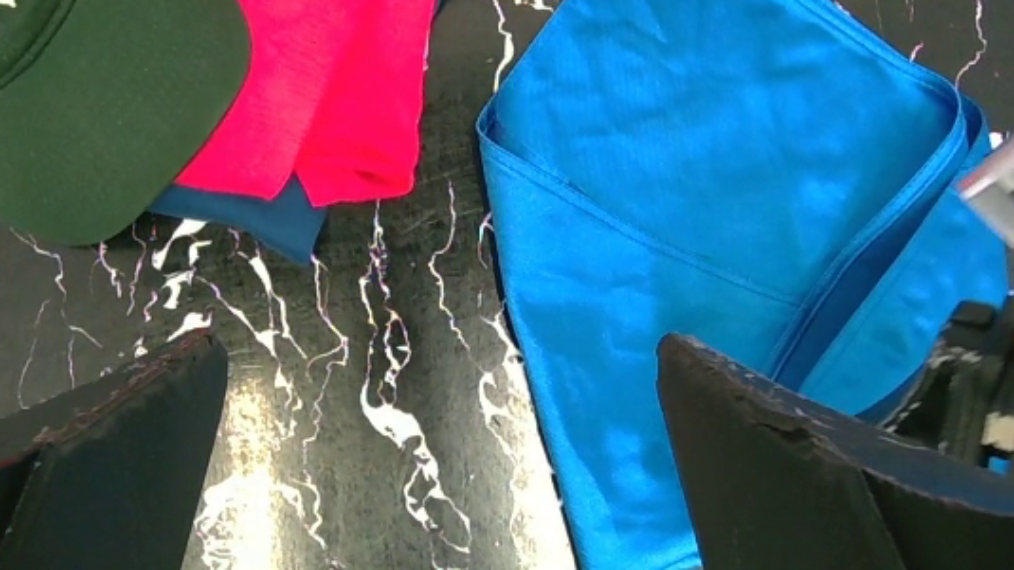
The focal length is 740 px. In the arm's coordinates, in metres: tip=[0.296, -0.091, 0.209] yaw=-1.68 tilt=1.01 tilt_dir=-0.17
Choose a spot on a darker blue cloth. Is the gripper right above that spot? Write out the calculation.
Darker blue cloth: at (287, 220)
Spot straight below the gripper: (411, 358)
Offset right in the picture ≈ -0.057 m
Offset up in the picture ≈ 0.059 m
Picture right, in the arm's axes = (cos(yaw), sin(yaw)) = (cos(-1.68), sin(-1.68)) = (-0.109, -0.994)
Picture up, in the arm's axes = (-sin(yaw), cos(yaw)) = (0.994, -0.109)
Move = offset right × picture right + offset up × picture up = -0.057 × (-0.109, -0.994) + 0.059 × (0.994, -0.109) = (0.065, 0.050) m
New position = tip + move = (0.296, -0.091) + (0.065, 0.050) = (0.361, -0.041) m
Distance to move = √(0.065² + 0.050²) = 0.082 m
Lined up (within 0.02 m)? 0.082 ≥ 0.02, so no
